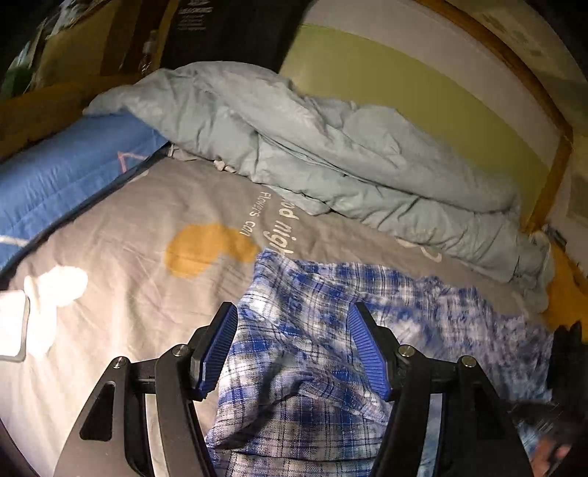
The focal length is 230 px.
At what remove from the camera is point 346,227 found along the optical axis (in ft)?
1.479

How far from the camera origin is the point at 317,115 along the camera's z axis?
40.8 cm

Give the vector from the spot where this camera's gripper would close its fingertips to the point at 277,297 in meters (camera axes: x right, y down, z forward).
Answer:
(-0.017, 0.020, 0.109)

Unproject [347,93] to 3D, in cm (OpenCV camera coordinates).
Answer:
(19.0, -54.8, 65.8)

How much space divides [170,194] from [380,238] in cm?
43.6

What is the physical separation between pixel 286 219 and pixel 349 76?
632 millimetres

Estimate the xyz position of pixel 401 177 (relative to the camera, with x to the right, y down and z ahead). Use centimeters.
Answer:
(22.9, -14.9, 42.8)

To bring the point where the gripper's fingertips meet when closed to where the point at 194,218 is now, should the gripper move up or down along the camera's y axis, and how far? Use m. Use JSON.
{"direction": "up", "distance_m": 0.082}

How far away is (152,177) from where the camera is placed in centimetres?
41.7

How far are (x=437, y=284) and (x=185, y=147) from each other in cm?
63.2

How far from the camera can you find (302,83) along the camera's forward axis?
2.164 ft

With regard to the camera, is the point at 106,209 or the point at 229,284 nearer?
the point at 229,284

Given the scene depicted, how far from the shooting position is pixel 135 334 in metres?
0.164

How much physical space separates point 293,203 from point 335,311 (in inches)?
10.20

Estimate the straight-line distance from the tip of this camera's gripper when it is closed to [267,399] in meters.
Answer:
0.094

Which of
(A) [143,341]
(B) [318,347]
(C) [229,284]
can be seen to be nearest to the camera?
(A) [143,341]

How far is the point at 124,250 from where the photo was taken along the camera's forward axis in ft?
0.798

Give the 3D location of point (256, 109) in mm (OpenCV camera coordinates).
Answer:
(-82, -301, 423)

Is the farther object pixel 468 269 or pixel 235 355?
pixel 468 269

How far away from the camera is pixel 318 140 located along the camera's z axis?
0.415 meters

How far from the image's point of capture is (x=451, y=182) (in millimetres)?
439

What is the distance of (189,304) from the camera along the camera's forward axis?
220mm

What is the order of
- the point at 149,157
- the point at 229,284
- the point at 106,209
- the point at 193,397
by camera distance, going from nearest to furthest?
1. the point at 193,397
2. the point at 229,284
3. the point at 106,209
4. the point at 149,157

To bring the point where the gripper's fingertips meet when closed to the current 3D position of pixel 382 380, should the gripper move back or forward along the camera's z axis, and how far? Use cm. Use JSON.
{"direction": "back", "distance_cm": 6.6}

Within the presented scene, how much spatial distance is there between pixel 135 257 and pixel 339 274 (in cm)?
28.9

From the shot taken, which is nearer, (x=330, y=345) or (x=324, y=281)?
(x=330, y=345)

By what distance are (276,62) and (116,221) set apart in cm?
73.2
